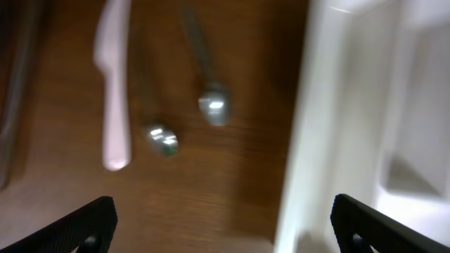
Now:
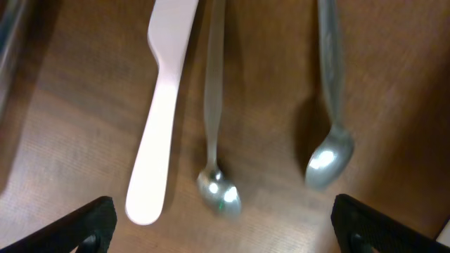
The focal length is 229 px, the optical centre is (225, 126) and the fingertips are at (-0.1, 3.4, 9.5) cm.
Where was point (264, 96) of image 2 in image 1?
[171, 79]
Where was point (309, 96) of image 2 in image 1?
[197, 73]
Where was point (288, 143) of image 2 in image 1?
[194, 101]
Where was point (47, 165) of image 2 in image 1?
[50, 150]
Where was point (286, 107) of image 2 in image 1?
[186, 82]
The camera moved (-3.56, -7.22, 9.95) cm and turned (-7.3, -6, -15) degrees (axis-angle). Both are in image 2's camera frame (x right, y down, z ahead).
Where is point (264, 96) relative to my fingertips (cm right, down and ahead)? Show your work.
Same point in image 1: (171, 79)
Lens distortion: small
Without the rotation = (171, 79) rotated by (7.3, 6, 15) degrees = (212, 39)
Disparity in y = 39 - 96 = -57 px
Pixels from centre = 39 - 126 = -87 px
Depth = (focal length × move down - pixels from centre × move ahead) / disparity = (229 × (-7.22) - (-87) × 9.95) / (-57) = (-1653.38 - (-865.65)) / (-57) = -787.73 / (-57) = 13.8 cm
Right of the camera = (x - centre x) × depth / focal length = (264 - 225) × 13.8 / 229 = 2.4 cm
Down from the camera = (y - centre y) × depth / focal length = (96 - 126) × 13.8 / 229 = -1.8 cm
Offset = (right, down, depth) - fingertips = (2.4, -1.8, 13.8) - (-0.1, 3.4, 9.5) = (2.5, -5.2, 4.3) cm
Would closing now pinch that exact spot? no
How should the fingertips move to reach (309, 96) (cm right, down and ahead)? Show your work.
Same point in image 1: (197, 73)
Lens distortion: small
Without the rotation = (197, 73) rotated by (7.3, 6, 15) degrees = (239, 39)
Disparity in x = 239 - 309 = -70 px
Pixels from centre = 239 - 225 = 14 px
Depth = (focal length × move right - pixels from centre × move ahead) / disparity = (229 × (-3.56) - 14 × 9.95) / (-70) = (-815.24 - 139.3) / (-70) = -954.54 / (-70) = 13.6 cm
Right of the camera = (x - centre x) × depth / focal length = (309 - 225) × 13.6 / 229 = 5.0 cm
Down from the camera = (y - centre y) × depth / focal length = (96 - 126) × 13.6 / 229 = -1.8 cm
Offset = (right, down, depth) - fingertips = (5.0, -1.8, 13.6) - (-0.1, 3.4, 9.5) = (5.1, -5.2, 4.1) cm
Would closing now pinch that exact spot? no
